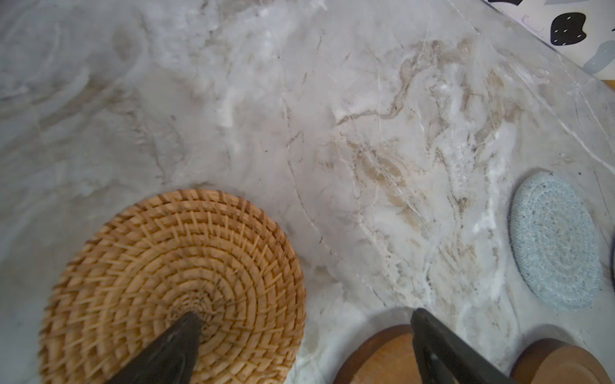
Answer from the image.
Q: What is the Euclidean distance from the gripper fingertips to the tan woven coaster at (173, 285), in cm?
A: roughly 6.0 centimeters
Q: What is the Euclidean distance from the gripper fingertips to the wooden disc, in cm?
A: roughly 5.5 centimeters
